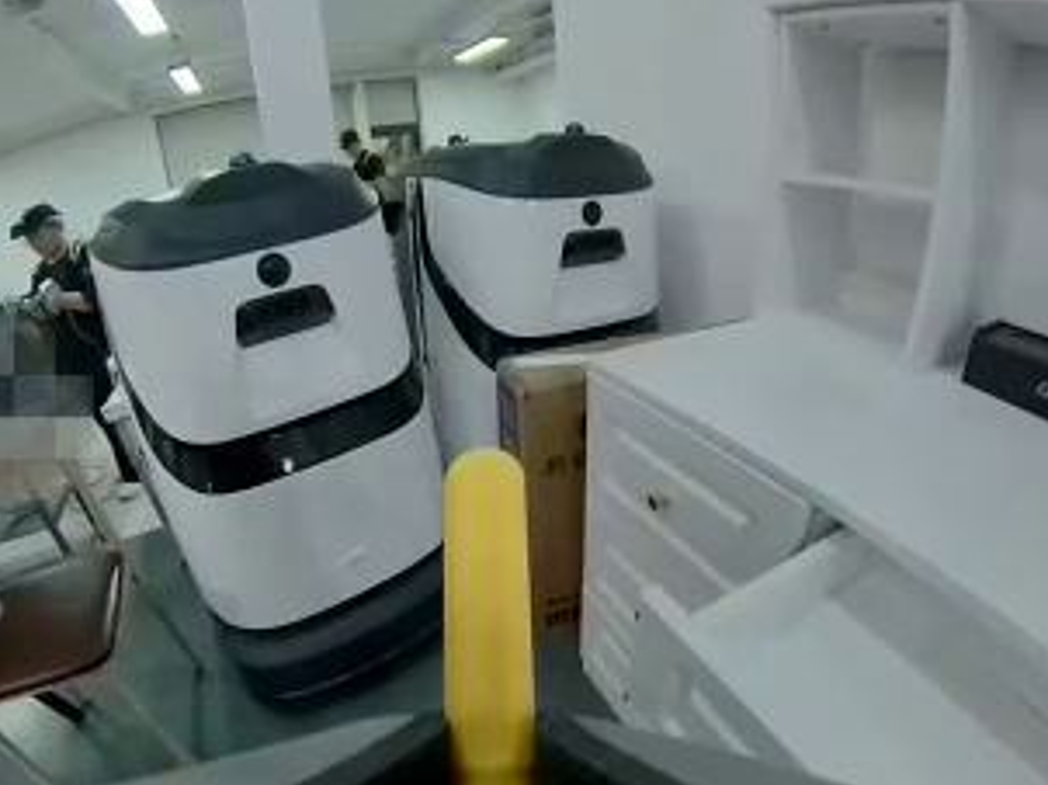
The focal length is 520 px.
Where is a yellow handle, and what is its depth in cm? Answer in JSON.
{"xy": [484, 491], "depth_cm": 11.7}
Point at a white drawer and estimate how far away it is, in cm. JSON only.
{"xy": [723, 512], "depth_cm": 54.7}
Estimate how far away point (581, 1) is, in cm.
125.1
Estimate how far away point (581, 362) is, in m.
0.897
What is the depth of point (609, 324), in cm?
112.1
